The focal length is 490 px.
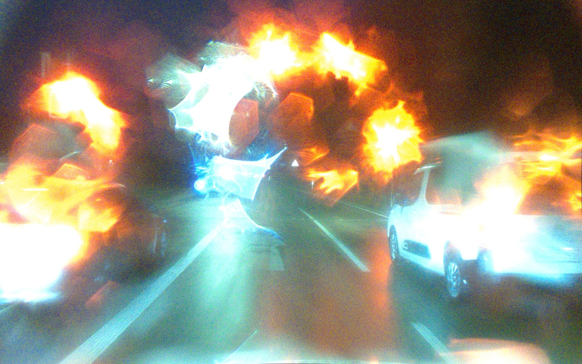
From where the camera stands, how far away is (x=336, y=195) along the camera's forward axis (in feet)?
112

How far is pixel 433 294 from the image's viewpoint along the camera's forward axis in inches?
272

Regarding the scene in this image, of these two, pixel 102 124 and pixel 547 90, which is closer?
pixel 102 124

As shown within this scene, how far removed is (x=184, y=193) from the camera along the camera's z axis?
108 ft

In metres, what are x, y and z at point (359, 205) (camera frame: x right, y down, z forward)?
(3.28, 1.29, 25.40)

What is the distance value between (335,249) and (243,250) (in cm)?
192

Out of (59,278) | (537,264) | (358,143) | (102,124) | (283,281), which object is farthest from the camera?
(358,143)

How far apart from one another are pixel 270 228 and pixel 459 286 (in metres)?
8.69

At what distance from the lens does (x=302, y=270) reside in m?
8.00

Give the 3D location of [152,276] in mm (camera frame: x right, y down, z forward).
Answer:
(-2116, 1370, 7219)

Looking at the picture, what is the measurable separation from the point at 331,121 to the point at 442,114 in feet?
88.4

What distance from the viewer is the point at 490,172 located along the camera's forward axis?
536 cm

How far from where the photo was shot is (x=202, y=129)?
32.9m

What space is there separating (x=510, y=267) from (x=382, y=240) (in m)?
6.53

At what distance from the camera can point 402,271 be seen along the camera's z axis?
8254 mm

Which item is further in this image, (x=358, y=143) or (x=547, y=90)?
(x=358, y=143)

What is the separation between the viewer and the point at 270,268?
325 inches

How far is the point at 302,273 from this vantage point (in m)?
7.80

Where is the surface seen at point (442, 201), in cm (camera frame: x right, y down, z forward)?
(203, 29, 680)

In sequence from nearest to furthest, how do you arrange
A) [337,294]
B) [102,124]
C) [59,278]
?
[59,278]
[337,294]
[102,124]

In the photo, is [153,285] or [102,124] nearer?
[153,285]

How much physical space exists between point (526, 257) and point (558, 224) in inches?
19.5

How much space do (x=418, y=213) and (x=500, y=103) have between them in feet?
49.1
